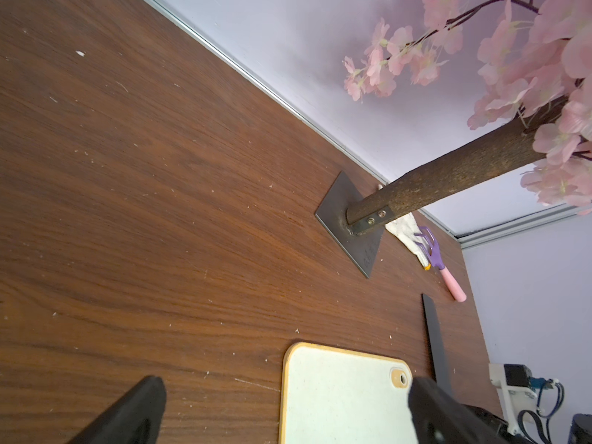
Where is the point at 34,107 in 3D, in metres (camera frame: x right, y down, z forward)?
(-0.228, -0.094, 0.212)

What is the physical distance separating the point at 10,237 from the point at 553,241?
1.00 meters

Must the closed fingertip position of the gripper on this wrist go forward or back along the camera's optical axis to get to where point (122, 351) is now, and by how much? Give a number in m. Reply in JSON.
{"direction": "forward", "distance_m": 0.094}

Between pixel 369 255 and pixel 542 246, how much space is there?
0.57 m

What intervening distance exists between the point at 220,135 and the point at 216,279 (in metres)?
0.18

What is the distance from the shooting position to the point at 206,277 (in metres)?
0.25

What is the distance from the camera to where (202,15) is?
367 mm

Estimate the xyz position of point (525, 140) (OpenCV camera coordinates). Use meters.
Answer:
(0.234, -0.078, 0.270)

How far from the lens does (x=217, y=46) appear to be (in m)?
0.40

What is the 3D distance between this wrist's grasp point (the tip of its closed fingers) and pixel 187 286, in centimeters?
17.4

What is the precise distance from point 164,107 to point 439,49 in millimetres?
330

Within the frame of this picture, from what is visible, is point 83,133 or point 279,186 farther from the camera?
point 279,186

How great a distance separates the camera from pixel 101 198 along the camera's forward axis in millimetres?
217

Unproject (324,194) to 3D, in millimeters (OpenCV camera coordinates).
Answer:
(48, -43, 430)

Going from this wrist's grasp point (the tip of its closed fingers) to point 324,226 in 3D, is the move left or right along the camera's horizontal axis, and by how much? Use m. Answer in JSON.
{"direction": "right", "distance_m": 0.048}

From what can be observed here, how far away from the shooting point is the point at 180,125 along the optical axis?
0.976 ft

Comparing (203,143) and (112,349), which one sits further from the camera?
(203,143)

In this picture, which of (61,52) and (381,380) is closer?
(61,52)

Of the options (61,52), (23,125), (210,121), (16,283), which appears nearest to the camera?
(16,283)

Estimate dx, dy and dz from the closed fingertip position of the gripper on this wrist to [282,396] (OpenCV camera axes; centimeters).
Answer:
(-1.1, 11.6, 16.0)

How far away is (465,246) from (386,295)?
517 mm

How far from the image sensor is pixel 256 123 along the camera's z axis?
15.30 inches

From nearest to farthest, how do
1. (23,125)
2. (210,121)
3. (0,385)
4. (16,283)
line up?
(0,385) < (16,283) < (23,125) < (210,121)

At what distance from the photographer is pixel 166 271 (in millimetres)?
228

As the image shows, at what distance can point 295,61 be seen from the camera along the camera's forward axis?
41.5 cm

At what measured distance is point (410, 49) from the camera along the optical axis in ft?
1.03

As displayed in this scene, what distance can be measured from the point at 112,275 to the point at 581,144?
0.44 meters
